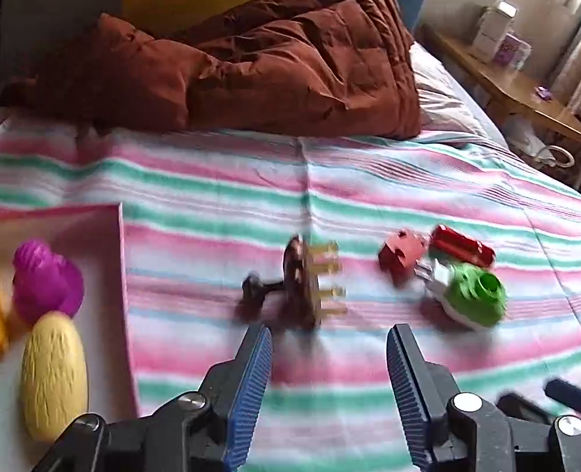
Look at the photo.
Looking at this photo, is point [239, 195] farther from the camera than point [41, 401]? Yes
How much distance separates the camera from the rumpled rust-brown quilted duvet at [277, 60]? 36.3 centimetres
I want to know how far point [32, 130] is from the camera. 30.1 centimetres
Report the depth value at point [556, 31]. 108.7 centimetres
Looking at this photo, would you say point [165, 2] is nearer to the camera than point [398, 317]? No
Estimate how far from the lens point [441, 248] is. 33.1 centimetres
